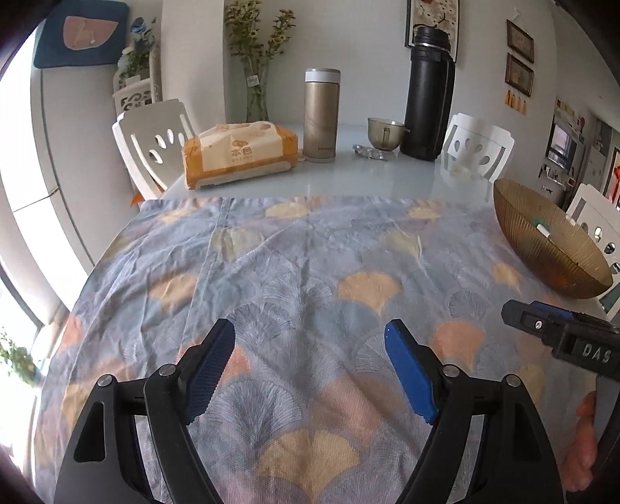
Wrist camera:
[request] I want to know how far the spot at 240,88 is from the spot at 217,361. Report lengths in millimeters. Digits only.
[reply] 921
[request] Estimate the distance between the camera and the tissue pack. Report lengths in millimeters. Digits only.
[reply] 343
